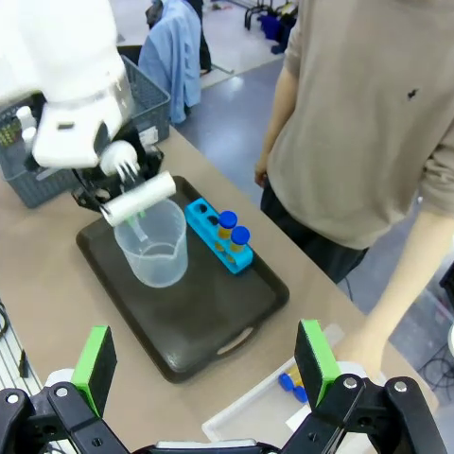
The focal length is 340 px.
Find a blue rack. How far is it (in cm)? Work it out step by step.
Pixel: (202, 217)
Edge pixels: (189, 204), (247, 266)
Span in the image = sqrt((247 - 189)^2 + (266 - 204)^2) = 85 px
True span ≈ 17.6 cm
Distance = focal length * true span / span in the image = 340 * 17.6 / 85 = 70.4 cm
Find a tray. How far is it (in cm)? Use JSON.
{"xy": [185, 323], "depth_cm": 63.7}
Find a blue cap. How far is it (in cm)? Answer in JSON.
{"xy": [228, 219], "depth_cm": 62.1}
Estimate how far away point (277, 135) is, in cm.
78.2
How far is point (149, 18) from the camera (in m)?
1.908
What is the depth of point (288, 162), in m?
0.720
